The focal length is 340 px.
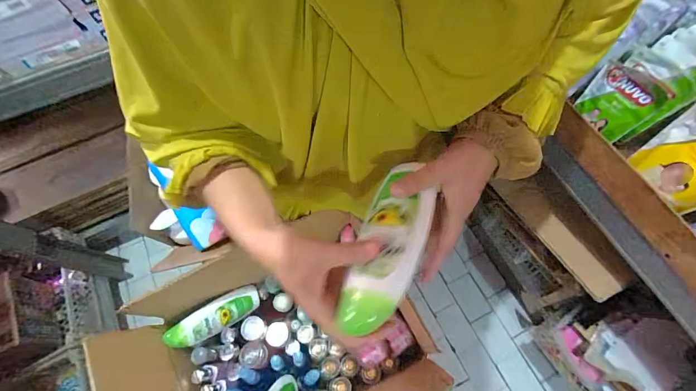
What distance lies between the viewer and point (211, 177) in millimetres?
347

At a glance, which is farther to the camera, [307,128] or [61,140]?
[61,140]

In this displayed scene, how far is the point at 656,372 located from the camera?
0.73 m

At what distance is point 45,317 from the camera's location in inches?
40.50

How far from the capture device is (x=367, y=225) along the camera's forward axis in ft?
1.05

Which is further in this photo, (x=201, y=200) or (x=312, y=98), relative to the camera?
(x=201, y=200)

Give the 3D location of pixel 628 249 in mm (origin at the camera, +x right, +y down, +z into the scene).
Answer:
(455, 88, 548)

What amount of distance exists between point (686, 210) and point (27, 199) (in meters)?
1.63

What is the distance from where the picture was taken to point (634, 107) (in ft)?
1.61

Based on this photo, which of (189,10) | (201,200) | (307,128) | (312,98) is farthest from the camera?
(201,200)

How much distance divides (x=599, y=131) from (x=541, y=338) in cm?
60.3

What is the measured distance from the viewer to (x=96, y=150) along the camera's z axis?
122.4 centimetres

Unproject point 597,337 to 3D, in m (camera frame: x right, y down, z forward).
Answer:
(0.588, 0.335, 0.799)

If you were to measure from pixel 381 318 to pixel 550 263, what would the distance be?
681 millimetres

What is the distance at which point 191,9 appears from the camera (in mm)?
215

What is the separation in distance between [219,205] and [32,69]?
638 mm

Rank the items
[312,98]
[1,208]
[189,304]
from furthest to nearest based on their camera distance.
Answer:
[1,208] > [189,304] > [312,98]

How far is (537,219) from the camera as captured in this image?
2.419ft

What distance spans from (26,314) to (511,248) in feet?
4.74

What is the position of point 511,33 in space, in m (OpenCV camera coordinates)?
(0.125, -0.124, 0.257)

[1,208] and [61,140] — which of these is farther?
[61,140]

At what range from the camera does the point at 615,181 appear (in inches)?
20.60

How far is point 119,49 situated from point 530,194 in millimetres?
772
